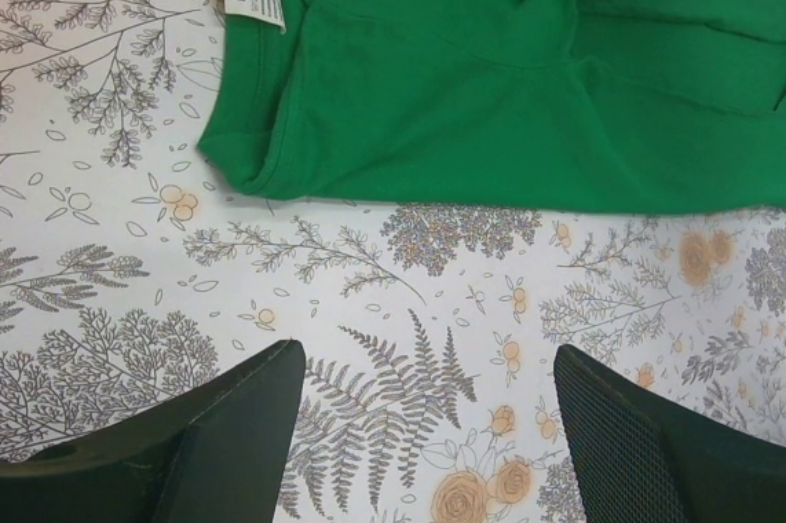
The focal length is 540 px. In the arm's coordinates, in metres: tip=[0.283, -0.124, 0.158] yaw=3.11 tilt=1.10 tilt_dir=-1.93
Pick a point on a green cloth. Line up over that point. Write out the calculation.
Green cloth: at (463, 79)
Spot straight below the gripper: (275, 354)
Gap right in the image ≈ 0.097 m
Gap up in the image ≈ 0.162 m
Image right, in the arm's axes = (cos(yaw), sin(yaw)) = (cos(3.11), sin(3.11)) = (-1.000, 0.032)
Image up, in the arm's axes = (-sin(yaw), cos(yaw)) = (-0.032, -1.000)
Move = gap right · image right + gap up · image up = 0.097 · (-1.000, 0.032) + 0.162 · (-0.032, -1.000) = (-0.102, -0.159) m
Target = tip + move = (0.283, -0.124) + (-0.102, -0.159) = (0.181, -0.283) m
Distance to move = √((-0.102)² + (-0.159)²) = 0.189 m
Lined up to begin with (within 0.02 m)? 0.189 ≥ 0.02, so no
